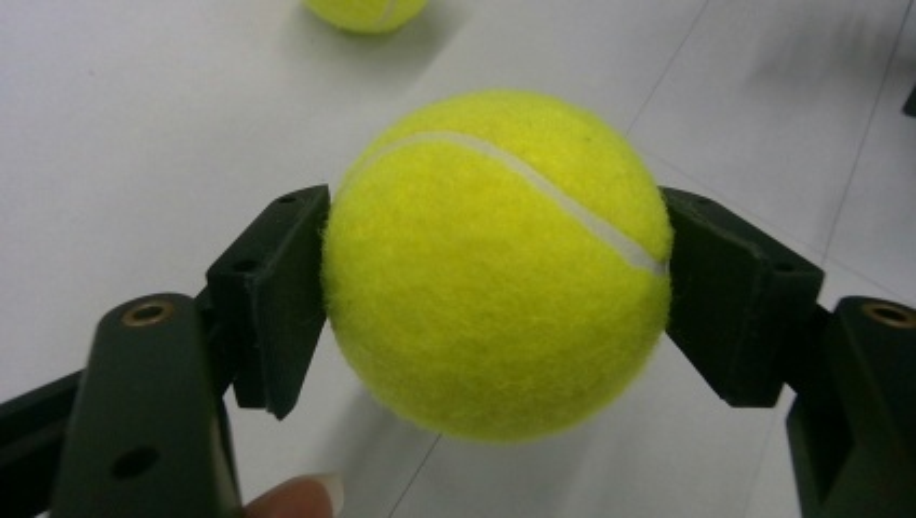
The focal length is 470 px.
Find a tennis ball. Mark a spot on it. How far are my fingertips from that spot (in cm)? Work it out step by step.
Where the fingertips would meet: at (478, 238), depth ~ 10.8 cm
Tennis ball: at (493, 270), depth ~ 7.7 cm
Ahead = object depth - fingertip depth = 7.7 - 10.8 = -3.1 cm
Right of the fingertips ~ 0.1 cm
Down from the fingertips ~ 0.7 cm
Distance = sqrt(ahead**2 + right**2 + down**2) = sqrt((-3.1)**2 + 0.1**2 + 0.7**2) = 3.2 cm
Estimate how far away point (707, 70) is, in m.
0.225
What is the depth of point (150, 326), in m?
0.070
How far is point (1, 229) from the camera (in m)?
0.153
